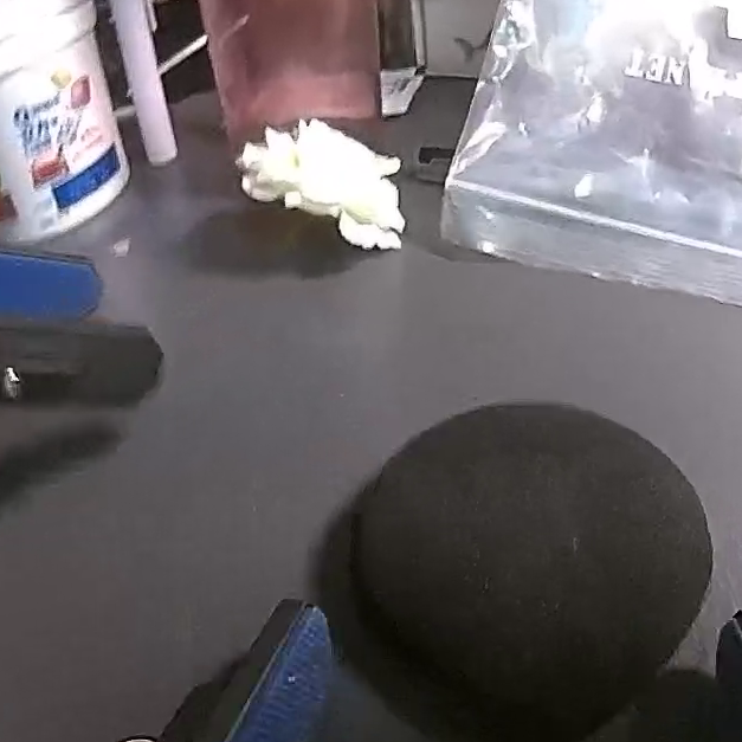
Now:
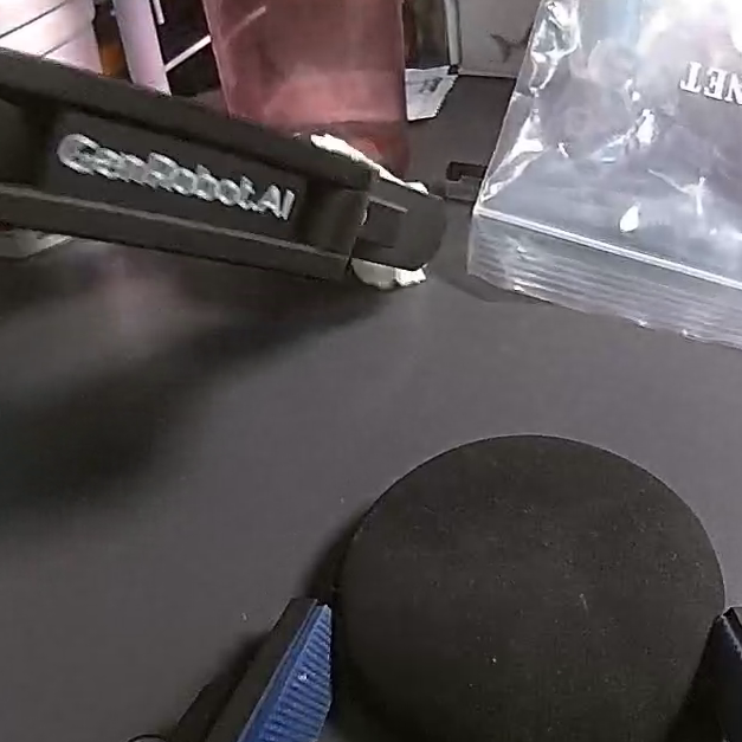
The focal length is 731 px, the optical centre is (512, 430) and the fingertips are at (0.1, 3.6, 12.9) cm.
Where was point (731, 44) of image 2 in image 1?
[669, 34]
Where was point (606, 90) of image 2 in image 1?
[559, 79]
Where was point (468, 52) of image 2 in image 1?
[433, 54]
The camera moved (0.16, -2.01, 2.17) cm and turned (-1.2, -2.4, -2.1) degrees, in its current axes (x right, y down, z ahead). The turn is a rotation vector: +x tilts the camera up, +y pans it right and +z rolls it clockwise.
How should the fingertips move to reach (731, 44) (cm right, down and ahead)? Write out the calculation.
Match in image 1: (669, 34)
Lens distortion: too large to triangulate
Estimated depth ≈ 17.9 cm
Right of the camera ≈ 6.2 cm
Down from the camera ≈ -10.9 cm
Offset = (right, down, depth) - fingertips = (6.2, -10.9, 17.9) - (0.1, 3.6, 12.9) = (6.1, -14.5, 5.0) cm
Between the fingers? no
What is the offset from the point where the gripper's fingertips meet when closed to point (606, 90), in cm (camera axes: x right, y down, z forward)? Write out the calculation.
Match in image 1: (559, 79)
Lens distortion: too large to triangulate
Estimated depth ≈ 18.6 cm
Right of the camera ≈ 2.6 cm
Down from the camera ≈ -9.4 cm
Offset = (right, down, depth) - fingertips = (2.6, -9.4, 18.6) - (0.1, 3.6, 12.9) = (2.5, -13.0, 5.7) cm
Between the fingers? no
